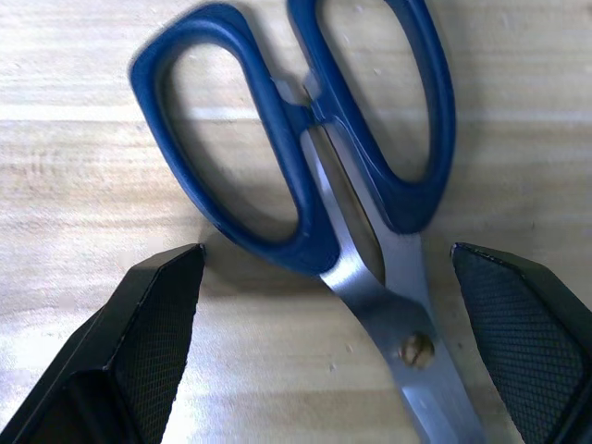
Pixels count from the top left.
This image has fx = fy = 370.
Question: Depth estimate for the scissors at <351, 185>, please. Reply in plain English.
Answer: Roughly 102 mm.

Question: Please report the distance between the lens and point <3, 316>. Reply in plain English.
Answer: 103 mm or so.

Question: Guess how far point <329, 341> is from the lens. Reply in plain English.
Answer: 106 mm.

